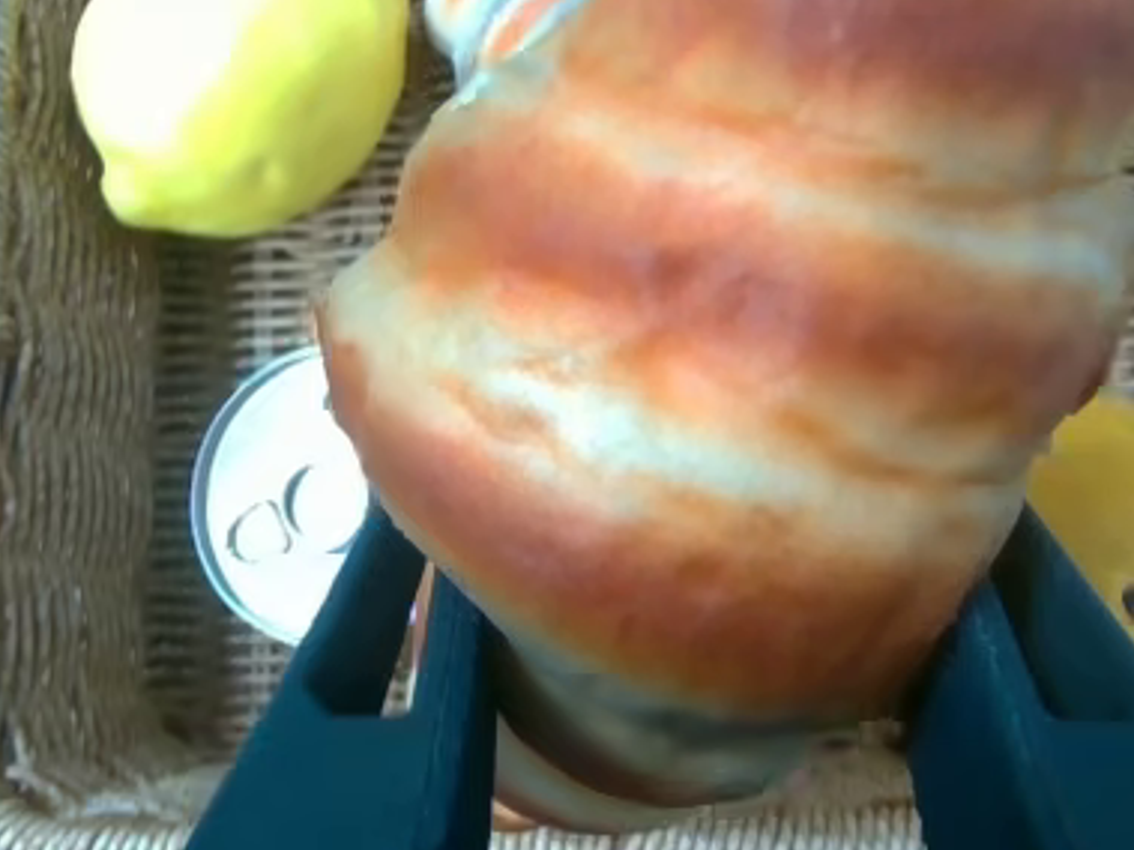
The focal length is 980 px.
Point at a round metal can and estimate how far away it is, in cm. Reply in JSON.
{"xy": [276, 507], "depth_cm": 21.3}
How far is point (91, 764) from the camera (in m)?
0.207
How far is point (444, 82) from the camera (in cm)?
26.2
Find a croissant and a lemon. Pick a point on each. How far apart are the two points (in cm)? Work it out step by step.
Croissant: pixel (722, 324), depth ≈ 6.9 cm
Lemon: pixel (243, 22), depth ≈ 20.8 cm
Difference in the image plane ≈ 12.1 cm
Depth difference = 20.8 − 6.9 = 13.9 cm
Total distance = √(difference in the image plane² + depth difference²) = √(12.1² + 13.9²) = 18.4 cm
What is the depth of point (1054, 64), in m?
0.066
